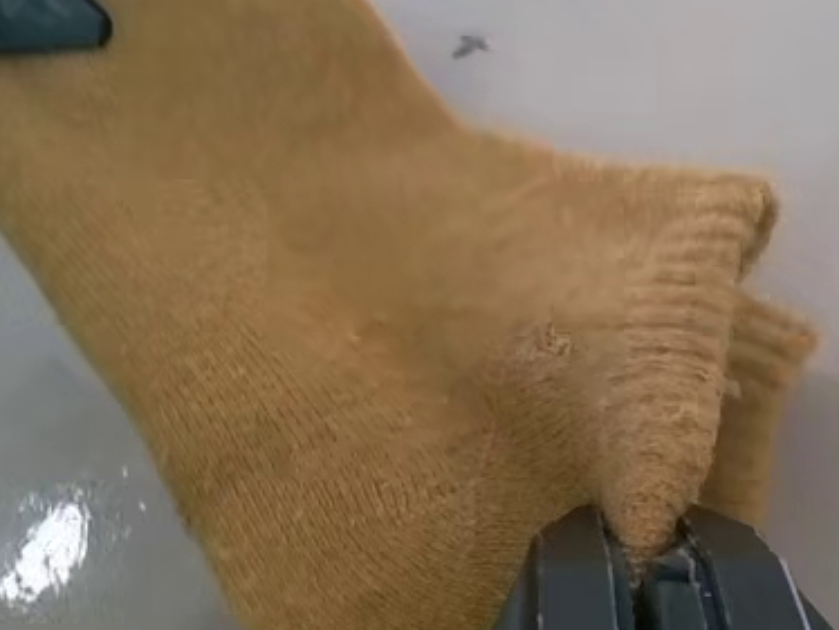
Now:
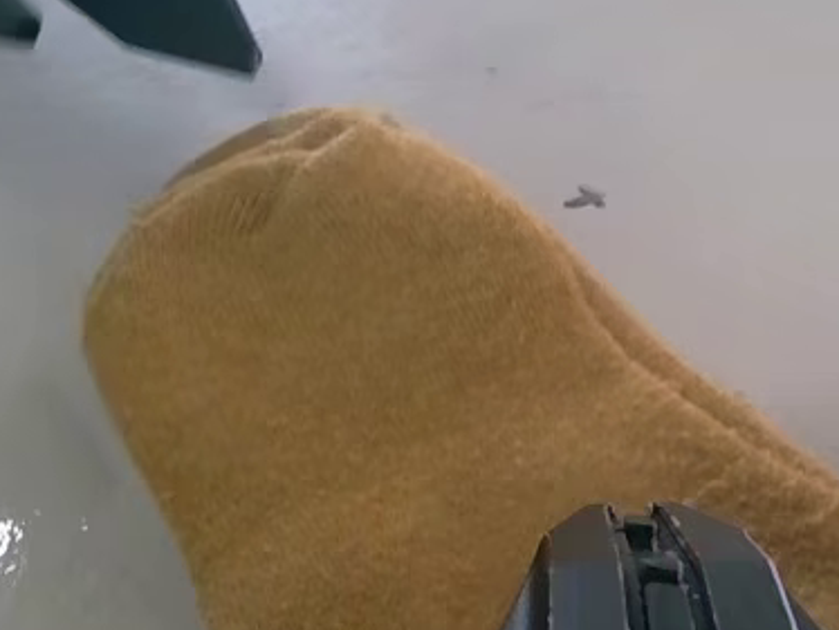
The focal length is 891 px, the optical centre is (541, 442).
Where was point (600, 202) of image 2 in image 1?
[484, 45]
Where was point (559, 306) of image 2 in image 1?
[451, 164]
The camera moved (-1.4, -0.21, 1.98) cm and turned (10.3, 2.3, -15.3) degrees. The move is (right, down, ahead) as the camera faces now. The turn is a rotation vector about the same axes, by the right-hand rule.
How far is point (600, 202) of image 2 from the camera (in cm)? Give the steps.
In image 1: (484, 45)
Lens distortion: small
With the camera's turn undone = (484, 45) rotated by (-10.3, -2.3, 15.3) degrees = (533, 217)
Disparity in x = 533 - 600 = -67 px
Pixels from centre = 533 - 541 = -8 px
Depth = (focal length * move right - pixels from centre * move ahead) / disparity = (891 * (-1.4) - (-8) * 1.98) / (-67) = (-1247.4 - (-15.84)) / (-67) = -1231.56 / (-67) = 18.4 cm
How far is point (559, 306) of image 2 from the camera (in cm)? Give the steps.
In image 1: (451, 164)
Lens distortion: small
With the camera's turn undone = (451, 164) rotated by (-10.3, -2.3, 15.3) degrees = (472, 312)
Disparity in x = 472 - 559 = -87 px
Pixels from centre = 472 - 541 = -69 px
Depth = (focal length * move right - pixels from centre * move ahead) / disparity = (891 * (-1.4) - (-69) * 1.98) / (-87) = (-1247.4 - (-136.62)) / (-87) = -1110.78 / (-87) = 12.8 cm
